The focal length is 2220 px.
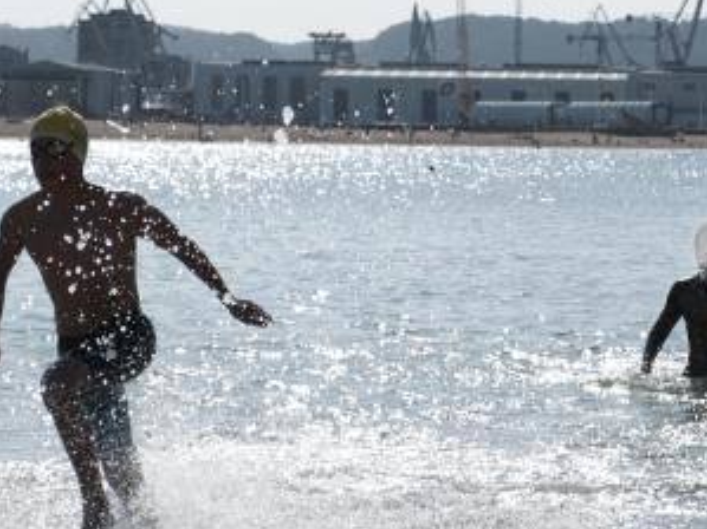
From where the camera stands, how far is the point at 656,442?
17012 mm

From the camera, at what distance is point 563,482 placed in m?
14.8

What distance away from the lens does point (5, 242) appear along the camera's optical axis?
36.5ft

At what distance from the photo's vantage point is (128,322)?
439 inches

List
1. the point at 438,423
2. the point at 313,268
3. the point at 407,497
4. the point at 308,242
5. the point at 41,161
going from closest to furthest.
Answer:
the point at 41,161 → the point at 407,497 → the point at 438,423 → the point at 313,268 → the point at 308,242

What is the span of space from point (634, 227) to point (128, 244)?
6385 cm

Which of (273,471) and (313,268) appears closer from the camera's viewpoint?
(273,471)

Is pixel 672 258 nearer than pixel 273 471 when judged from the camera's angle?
No

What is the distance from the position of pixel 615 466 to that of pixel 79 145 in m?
6.02

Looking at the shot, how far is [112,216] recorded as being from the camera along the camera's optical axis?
11.1 metres

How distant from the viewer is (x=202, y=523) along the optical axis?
12.4 m

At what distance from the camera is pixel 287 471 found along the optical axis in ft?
50.6

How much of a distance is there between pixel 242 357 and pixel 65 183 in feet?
50.9

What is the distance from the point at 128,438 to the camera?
11.3m

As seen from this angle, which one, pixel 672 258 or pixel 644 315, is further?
pixel 672 258

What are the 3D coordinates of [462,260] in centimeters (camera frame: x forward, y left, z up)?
(5207, -255, 8)

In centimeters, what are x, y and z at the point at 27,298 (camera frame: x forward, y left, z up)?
(4060, 585, -61)

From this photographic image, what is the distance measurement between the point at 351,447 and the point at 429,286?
974 inches

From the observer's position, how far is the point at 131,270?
1115 centimetres

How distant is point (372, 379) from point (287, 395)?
5.78ft

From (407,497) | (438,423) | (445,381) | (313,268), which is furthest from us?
(313,268)

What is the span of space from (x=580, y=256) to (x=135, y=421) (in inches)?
1406

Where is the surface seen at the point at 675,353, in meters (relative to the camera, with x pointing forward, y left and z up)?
(25.32, -3.68, -1.02)
